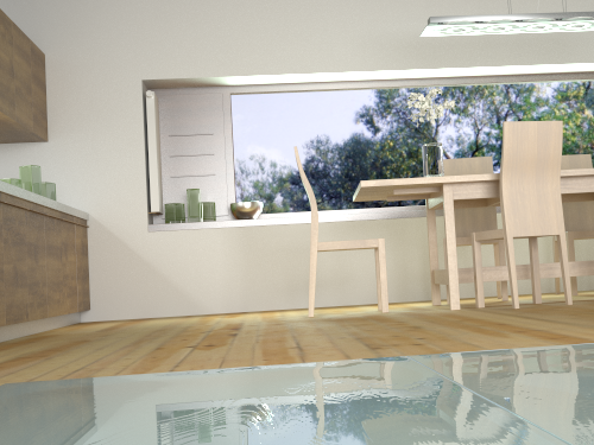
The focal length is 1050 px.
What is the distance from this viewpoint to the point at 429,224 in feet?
22.6

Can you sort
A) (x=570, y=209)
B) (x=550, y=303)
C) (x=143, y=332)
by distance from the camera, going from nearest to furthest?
(x=143, y=332) → (x=550, y=303) → (x=570, y=209)

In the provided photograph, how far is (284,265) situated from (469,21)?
97.2 inches

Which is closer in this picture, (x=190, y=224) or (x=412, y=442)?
(x=412, y=442)

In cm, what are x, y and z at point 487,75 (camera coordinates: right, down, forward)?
(155, -120, 846)

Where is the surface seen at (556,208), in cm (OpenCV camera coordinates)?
(144, -8, 575)

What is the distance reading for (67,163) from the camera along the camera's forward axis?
7.96 m

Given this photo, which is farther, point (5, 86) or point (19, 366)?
point (5, 86)

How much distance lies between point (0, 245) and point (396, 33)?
3897 mm

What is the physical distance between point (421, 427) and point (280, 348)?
206 cm

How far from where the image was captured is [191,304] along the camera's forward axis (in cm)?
793

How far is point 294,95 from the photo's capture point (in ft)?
27.8

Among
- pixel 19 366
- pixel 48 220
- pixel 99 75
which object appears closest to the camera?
pixel 19 366

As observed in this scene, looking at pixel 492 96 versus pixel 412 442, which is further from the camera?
pixel 492 96

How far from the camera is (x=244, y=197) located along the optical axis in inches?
331

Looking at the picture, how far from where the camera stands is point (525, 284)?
8022 mm

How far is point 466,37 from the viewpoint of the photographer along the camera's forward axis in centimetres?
810

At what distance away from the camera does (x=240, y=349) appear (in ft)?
12.3

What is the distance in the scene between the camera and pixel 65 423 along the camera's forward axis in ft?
6.55

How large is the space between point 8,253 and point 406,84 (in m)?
4.02

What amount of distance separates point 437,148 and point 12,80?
9.06 ft

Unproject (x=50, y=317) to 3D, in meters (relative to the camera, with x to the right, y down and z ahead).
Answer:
(-1.54, 0.60, 6.79)

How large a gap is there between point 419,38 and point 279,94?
122 cm
